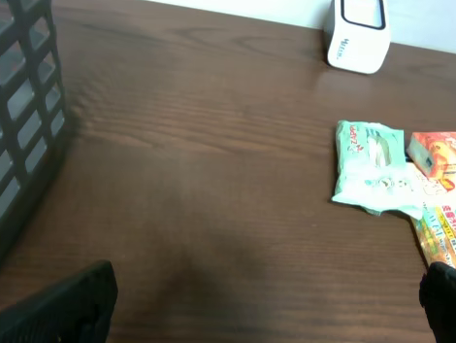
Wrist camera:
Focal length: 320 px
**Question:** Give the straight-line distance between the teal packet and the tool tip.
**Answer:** 22.4 cm

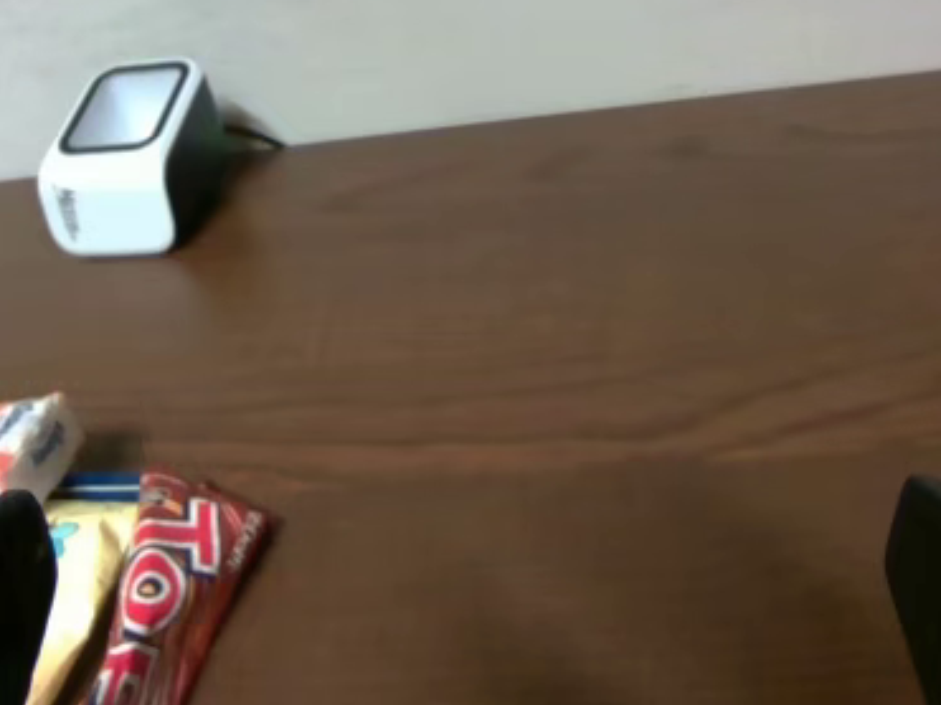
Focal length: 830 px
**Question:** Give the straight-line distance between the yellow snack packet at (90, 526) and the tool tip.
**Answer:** 24.1 cm

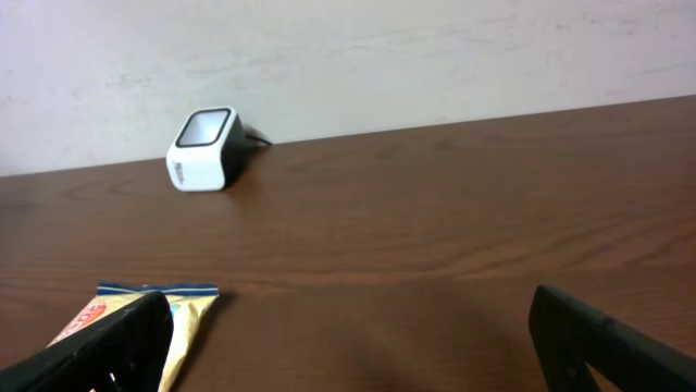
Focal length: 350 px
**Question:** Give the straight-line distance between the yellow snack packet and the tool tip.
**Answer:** 25.2 cm

